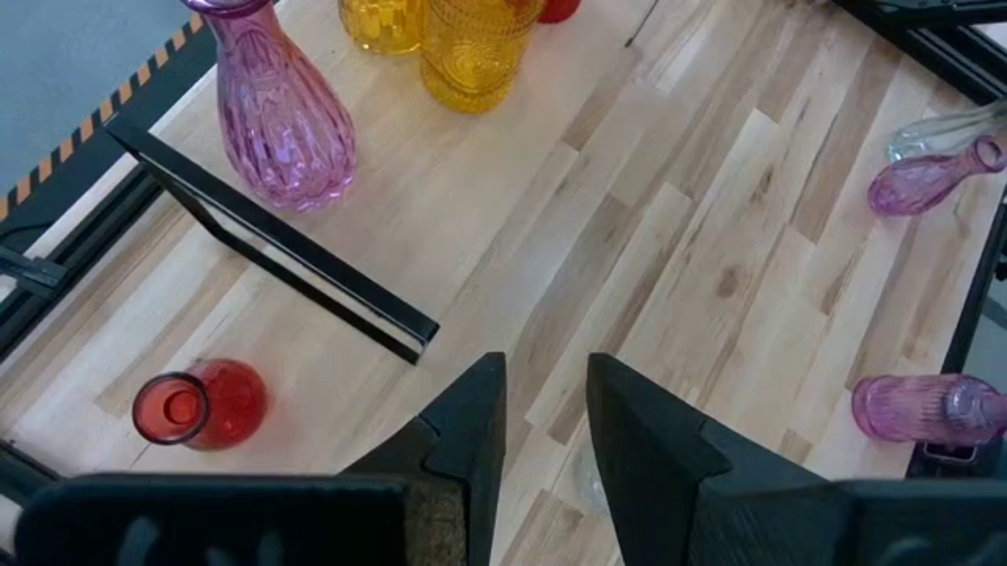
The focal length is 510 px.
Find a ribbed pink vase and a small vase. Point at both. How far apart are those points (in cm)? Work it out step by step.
Ribbed pink vase: pixel (285, 117), depth ~ 23.4 cm
Small vase: pixel (918, 181), depth ~ 51.6 cm
Difference in the image plane ~ 52.4 cm
Depth difference = 51.6 - 23.4 = 28.2 cm
Distance = sqrt(difference in the image plane**2 + depth difference**2) = sqrt(52.4**2 + 28.2**2) = 59.5 cm
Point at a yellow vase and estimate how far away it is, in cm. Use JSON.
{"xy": [477, 30], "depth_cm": 25.7}
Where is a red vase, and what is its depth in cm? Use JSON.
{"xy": [200, 403], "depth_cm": 31.1}
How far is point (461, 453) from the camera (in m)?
0.064
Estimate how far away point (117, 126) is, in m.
0.259
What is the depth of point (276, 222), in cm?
26.4
